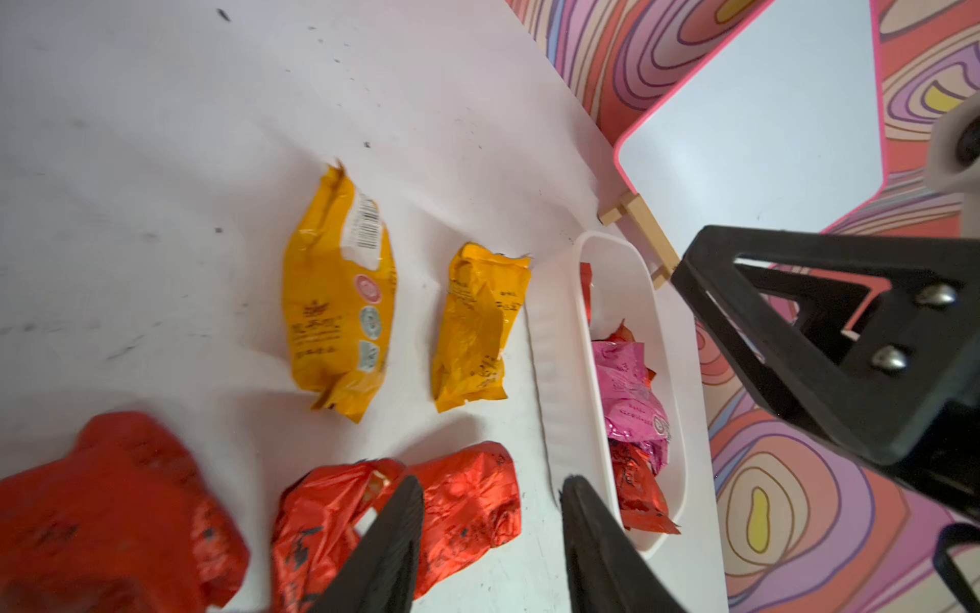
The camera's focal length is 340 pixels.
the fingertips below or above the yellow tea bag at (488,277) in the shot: below
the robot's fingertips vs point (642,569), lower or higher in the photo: higher
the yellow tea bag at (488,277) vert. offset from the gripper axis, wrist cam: 0.3 cm up
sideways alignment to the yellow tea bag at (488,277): 0.2 cm to the left
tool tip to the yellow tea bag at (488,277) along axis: 13.8 cm
